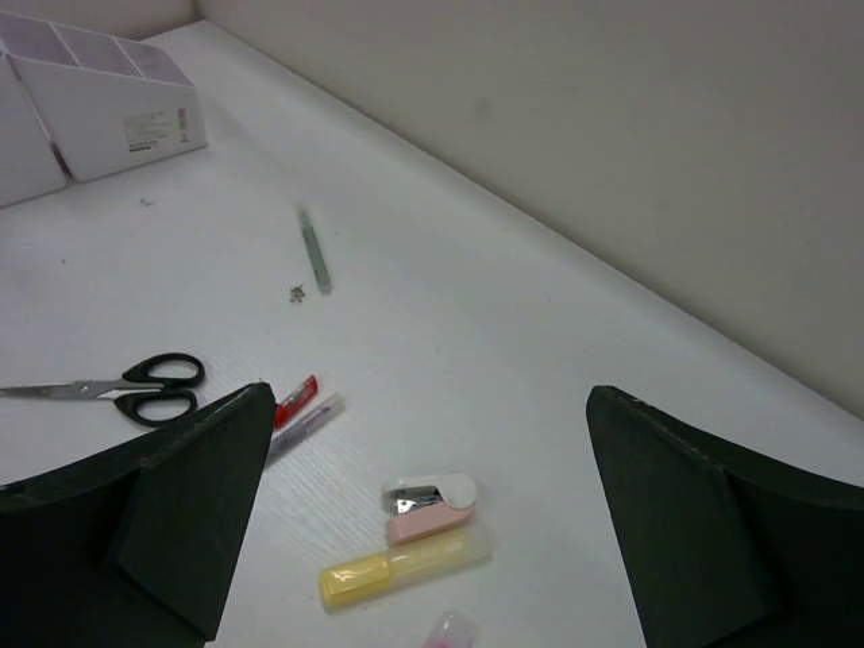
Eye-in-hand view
If you read the photo like a line of English text, does the scissors come after or before the middle? before
Which way should the scissors slide to reach the nearer side edge of the photo, left or right? left
